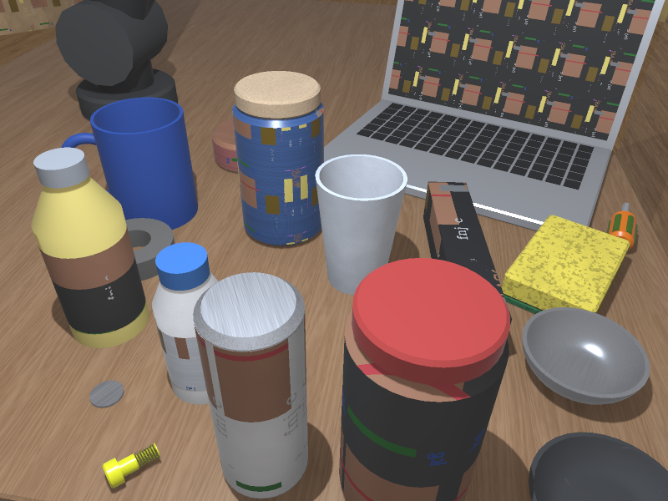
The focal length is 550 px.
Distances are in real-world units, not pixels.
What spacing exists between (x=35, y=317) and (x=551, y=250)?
1.410 ft

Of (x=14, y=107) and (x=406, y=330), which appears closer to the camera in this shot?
(x=406, y=330)

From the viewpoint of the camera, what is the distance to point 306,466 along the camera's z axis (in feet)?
1.122

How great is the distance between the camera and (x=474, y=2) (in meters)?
0.680

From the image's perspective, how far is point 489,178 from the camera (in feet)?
1.979

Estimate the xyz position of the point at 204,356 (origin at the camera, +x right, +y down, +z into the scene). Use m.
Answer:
(-0.061, 0.050, 0.261)

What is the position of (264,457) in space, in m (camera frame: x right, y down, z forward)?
(-0.037, 0.111, 0.296)

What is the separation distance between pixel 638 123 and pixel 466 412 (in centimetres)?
124.2

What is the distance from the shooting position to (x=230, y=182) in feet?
2.003

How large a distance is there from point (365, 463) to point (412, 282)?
96mm

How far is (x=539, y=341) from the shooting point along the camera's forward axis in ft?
1.359

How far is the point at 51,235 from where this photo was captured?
35.5 cm

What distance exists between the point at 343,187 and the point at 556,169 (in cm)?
28.9

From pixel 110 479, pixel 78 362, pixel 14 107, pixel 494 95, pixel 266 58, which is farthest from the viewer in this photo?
pixel 266 58

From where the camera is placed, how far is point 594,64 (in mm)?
642

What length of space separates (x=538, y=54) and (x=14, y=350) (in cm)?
62.8

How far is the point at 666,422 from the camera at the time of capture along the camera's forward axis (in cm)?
37.2

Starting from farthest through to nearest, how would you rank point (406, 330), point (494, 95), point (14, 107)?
point (14, 107), point (494, 95), point (406, 330)

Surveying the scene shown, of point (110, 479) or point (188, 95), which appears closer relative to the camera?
point (110, 479)

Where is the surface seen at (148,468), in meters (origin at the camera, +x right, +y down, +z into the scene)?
(-0.114, 0.134, 0.339)

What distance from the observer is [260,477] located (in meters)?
0.307

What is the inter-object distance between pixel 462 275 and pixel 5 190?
1.735 ft

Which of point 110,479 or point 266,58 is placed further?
point 266,58
